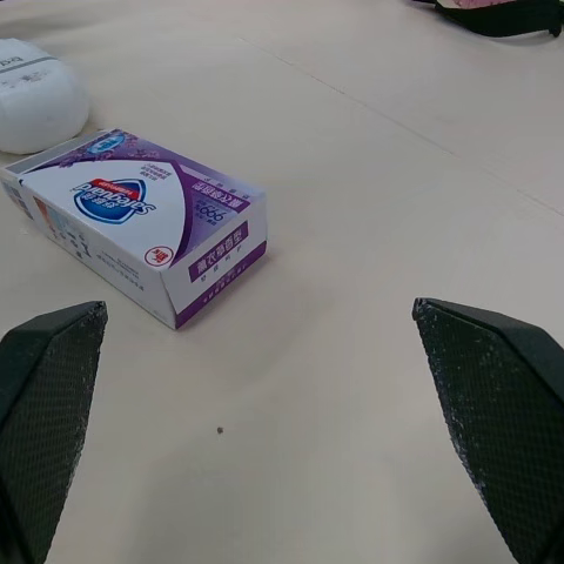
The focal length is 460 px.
Query: To grasp the pack at (140, 216), what opening width is needed in cm? Digits only.
Result: 6.4
Query: Tell me the distance between the camera and the case at (18, 93). Report lengths in cm. Digits only.
Result: 24.9
